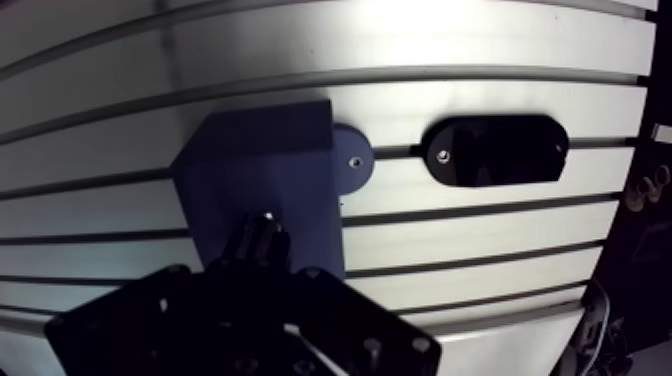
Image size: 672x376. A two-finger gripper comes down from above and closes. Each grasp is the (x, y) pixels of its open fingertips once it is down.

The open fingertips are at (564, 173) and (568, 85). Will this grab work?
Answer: No

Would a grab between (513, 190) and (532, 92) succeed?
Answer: Yes

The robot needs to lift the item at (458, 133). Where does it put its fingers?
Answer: [[509, 196], [523, 84]]

